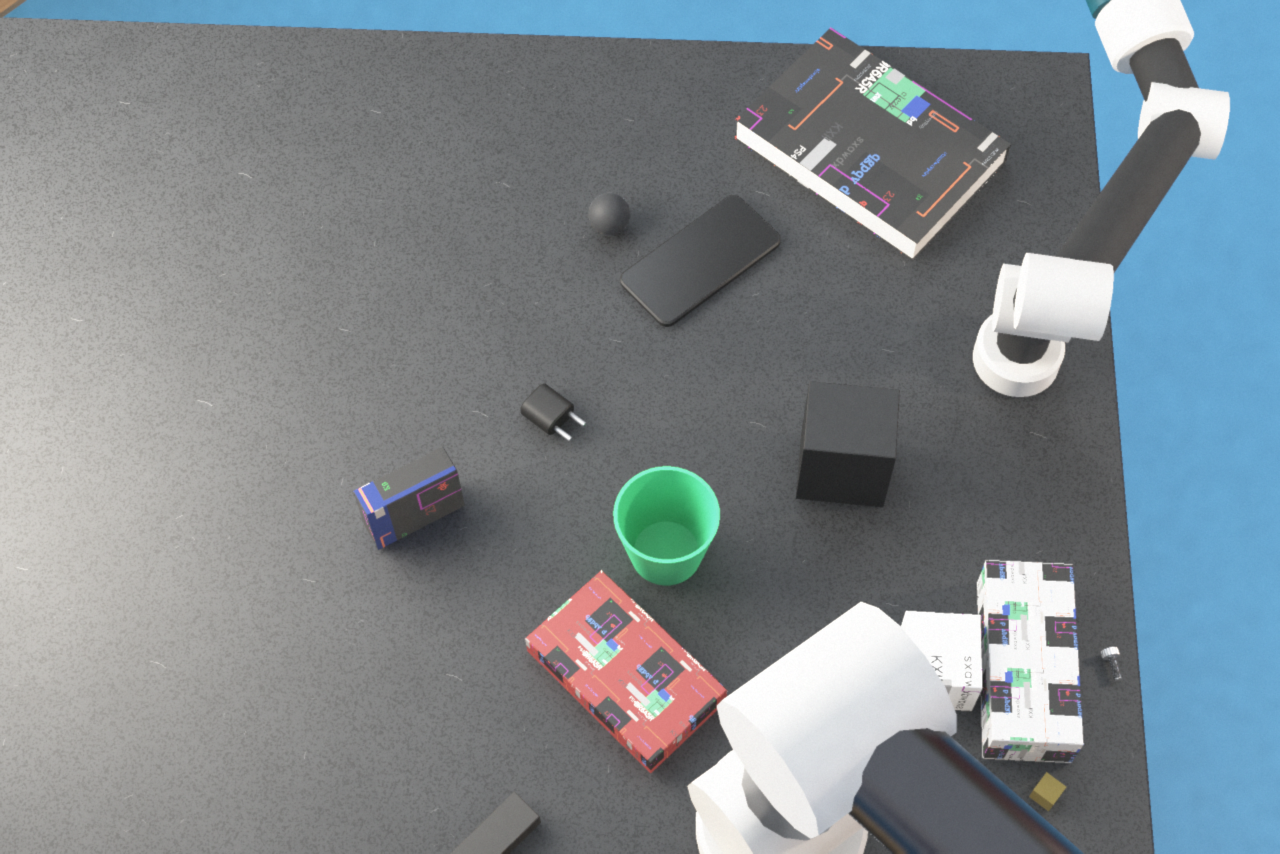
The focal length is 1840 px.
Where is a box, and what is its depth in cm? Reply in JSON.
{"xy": [848, 444], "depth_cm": 152.3}
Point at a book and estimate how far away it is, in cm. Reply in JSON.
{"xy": [872, 142], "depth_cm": 174.7}
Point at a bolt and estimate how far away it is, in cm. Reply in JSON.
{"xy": [1111, 657], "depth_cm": 152.8}
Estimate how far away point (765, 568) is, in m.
1.58
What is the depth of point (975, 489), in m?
1.61
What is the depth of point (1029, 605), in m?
1.51
